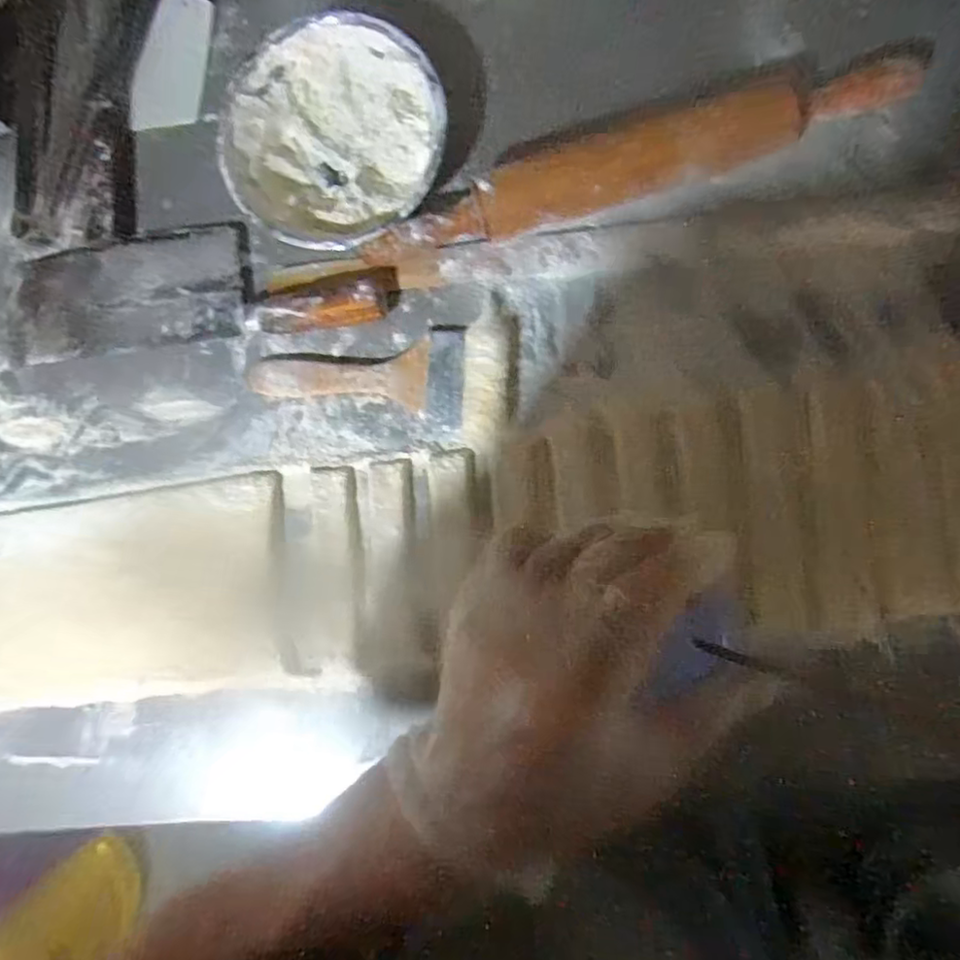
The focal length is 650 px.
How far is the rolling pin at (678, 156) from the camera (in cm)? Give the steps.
Opposite edges: (363, 245), (927, 68)
True span ≈ 40.8 cm
Span in pixels = √((927 - 363)² + (245 - 68)²) = 591 px
Depth = focal length · true span / span in pixels = 650 · 40.8 / 591 = 44.9 cm
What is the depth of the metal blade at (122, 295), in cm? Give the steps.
Opposite edges: (18, 312), (253, 276)
True span ≈ 18.3 cm
Span in pixels = √((253 - 18)² + (312 - 276)²) = 238 px
Depth = focal length · true span / span in pixels = 650 · 18.3 / 238 = 50.0 cm
